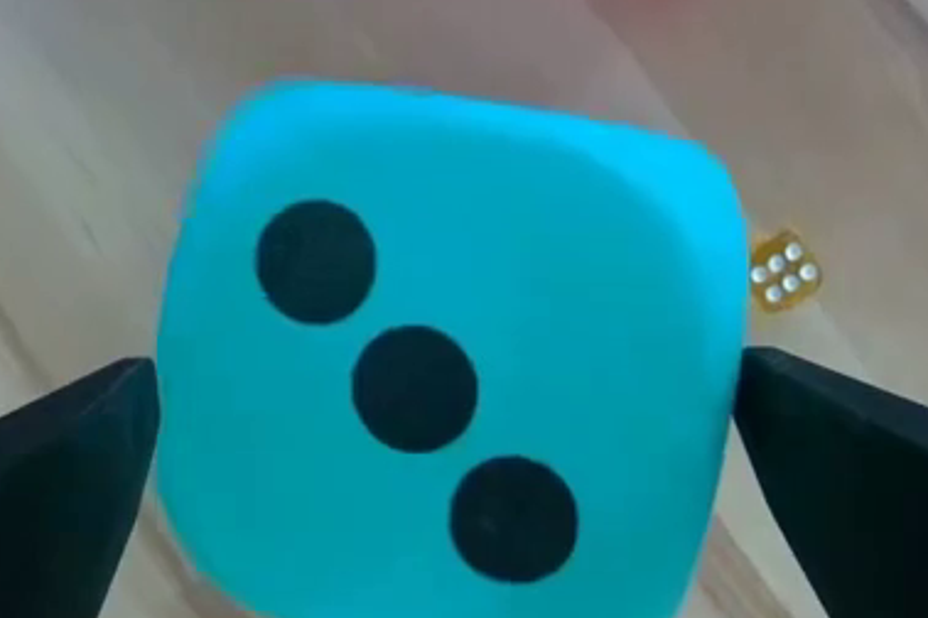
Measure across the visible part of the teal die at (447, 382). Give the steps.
Physical size ≈ 7.6 cm
Opposite edges: (161, 335), (725, 429)
Size in pixels = √((725 − 161)² + (429 − 335)²) = 572 px
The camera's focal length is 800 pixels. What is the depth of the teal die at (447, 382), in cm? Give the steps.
Depth = focal length × physical size / size in pixels = 800 × 7.6 / 572 = 10.6 cm
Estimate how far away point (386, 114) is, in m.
0.105
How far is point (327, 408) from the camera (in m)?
0.108
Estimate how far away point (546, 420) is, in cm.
10.4
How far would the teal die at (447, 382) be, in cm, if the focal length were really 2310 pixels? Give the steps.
Depth = focal length × physical size / size in pixels = 2310 × 7.6 / 572 = 30.7 cm
